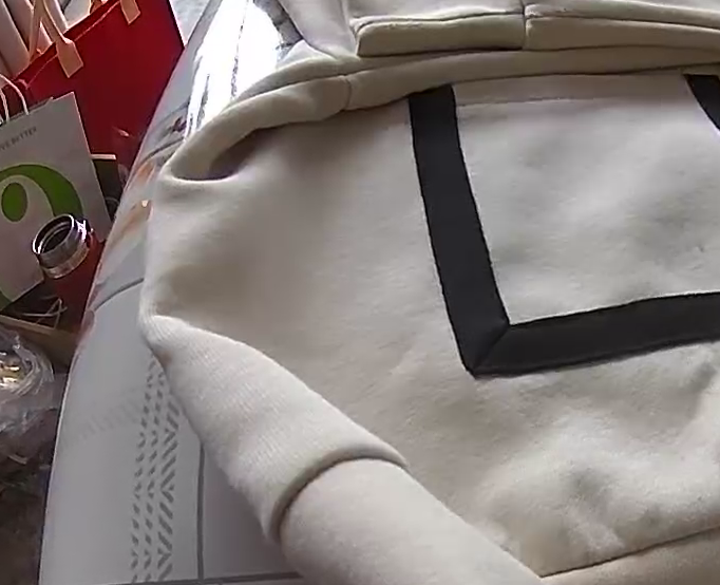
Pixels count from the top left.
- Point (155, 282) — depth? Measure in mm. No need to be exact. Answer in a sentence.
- Along the camera's viewing axis, point (155, 282) is 166 millimeters out.
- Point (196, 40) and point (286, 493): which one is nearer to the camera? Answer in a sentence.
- Looking at point (196, 40) and point (286, 493), the camera sits closer to point (286, 493).
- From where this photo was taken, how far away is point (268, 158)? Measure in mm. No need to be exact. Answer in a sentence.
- By my estimate, point (268, 158) is 205 millimeters from the camera.
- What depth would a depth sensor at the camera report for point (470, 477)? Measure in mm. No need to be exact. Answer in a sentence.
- By my estimate, point (470, 477) is 143 millimeters from the camera.
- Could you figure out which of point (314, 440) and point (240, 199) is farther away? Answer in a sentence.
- Between point (314, 440) and point (240, 199), the greater distance from the camera belongs to point (240, 199).
